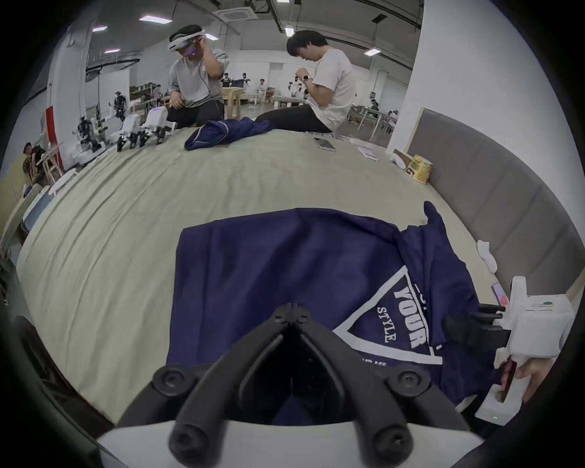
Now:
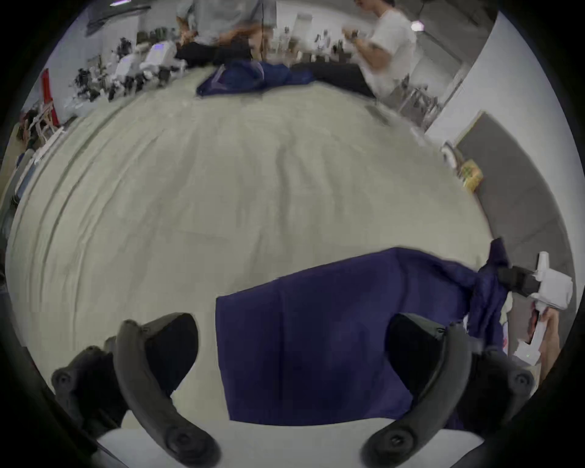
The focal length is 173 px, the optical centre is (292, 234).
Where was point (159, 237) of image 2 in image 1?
[161, 217]
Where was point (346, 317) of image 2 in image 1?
[250, 241]
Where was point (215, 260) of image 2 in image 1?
[187, 222]
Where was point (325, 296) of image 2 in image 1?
[237, 230]
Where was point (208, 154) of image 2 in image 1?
[191, 181]
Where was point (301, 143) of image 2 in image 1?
[247, 170]
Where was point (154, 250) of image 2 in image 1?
[158, 222]
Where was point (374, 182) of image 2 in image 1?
[296, 184]
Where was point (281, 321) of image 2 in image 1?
[210, 239]
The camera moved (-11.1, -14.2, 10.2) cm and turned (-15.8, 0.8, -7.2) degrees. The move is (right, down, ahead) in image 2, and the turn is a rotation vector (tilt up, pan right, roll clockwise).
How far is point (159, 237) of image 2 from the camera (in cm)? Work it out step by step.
Match in image 1: (161, 217)
Lens distortion: too large to triangulate
Depth ~ 14.5 cm
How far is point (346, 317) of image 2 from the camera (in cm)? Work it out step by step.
Match in image 1: (250, 241)
Lens distortion: too large to triangulate
Depth ~ 14.2 cm
